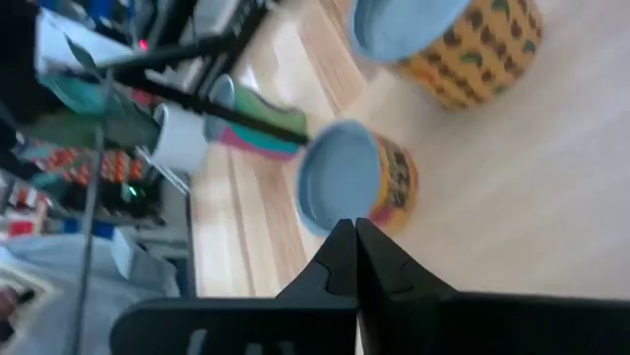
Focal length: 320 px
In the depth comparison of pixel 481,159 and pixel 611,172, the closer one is pixel 611,172.
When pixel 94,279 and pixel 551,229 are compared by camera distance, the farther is pixel 94,279.
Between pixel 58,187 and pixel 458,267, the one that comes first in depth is pixel 458,267.
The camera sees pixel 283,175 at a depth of 35.1 cm.
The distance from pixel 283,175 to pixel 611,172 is 27.8 cm.
